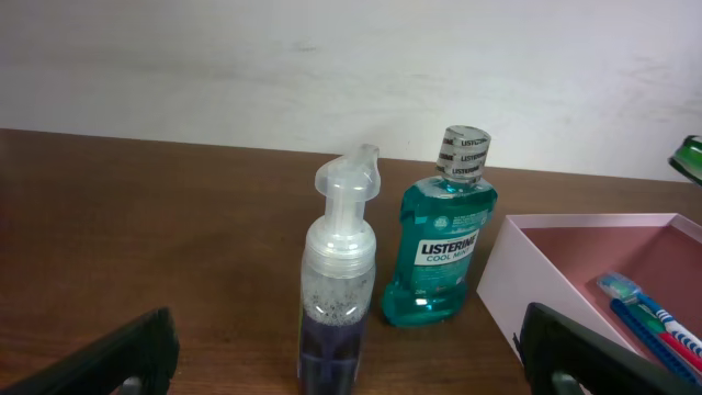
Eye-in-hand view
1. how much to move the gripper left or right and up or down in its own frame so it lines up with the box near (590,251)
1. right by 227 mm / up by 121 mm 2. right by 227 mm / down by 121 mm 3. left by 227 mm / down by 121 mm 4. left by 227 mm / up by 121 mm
2
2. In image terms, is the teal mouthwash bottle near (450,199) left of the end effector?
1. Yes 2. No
2
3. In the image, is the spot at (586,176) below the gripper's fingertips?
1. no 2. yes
1
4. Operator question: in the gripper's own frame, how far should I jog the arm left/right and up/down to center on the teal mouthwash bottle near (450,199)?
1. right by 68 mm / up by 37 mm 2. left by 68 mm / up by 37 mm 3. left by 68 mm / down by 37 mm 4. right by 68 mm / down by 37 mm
4
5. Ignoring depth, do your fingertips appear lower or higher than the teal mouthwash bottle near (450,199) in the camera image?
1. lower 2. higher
1
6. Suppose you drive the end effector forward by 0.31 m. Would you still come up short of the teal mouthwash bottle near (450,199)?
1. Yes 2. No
2
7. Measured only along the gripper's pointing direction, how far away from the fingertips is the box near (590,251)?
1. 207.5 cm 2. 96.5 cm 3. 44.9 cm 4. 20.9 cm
4
